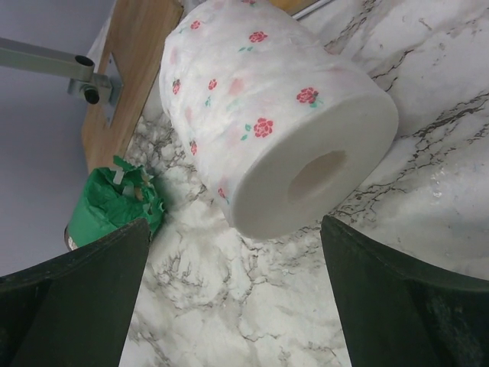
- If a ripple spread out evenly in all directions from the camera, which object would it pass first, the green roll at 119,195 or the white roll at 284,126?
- The white roll
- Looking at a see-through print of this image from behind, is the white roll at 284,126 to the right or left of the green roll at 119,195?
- Left
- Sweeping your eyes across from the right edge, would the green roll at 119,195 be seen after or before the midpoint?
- After
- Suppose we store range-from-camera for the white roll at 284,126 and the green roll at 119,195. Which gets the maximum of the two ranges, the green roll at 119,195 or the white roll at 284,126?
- The green roll
